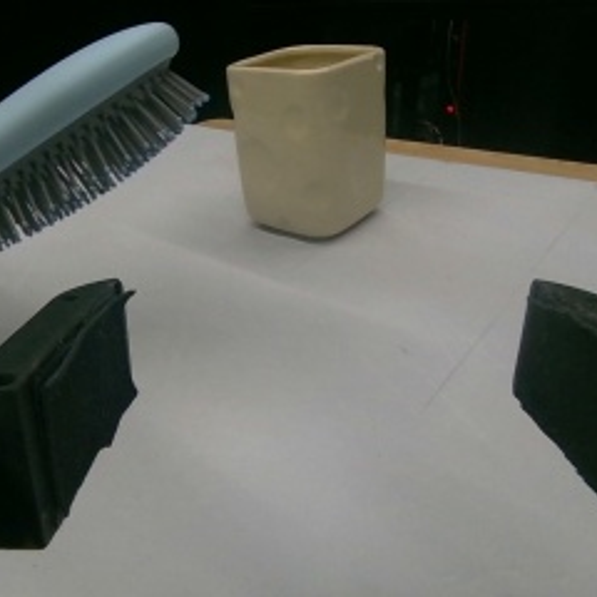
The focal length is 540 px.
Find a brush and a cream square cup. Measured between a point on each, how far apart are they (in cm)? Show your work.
Brush: pixel (65, 138), depth ~ 19.7 cm
Cream square cup: pixel (304, 88), depth ~ 30.1 cm
Difference in the image plane ~ 10.9 cm
Depth difference = 30.1 - 19.7 = 10.4 cm
Total distance = sqrt(difference in the image plane**2 + depth difference**2) = sqrt(10.9**2 + 10.4**2) = 15.1 cm
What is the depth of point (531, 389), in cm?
9.5
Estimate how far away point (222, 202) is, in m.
0.433
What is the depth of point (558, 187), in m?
0.397
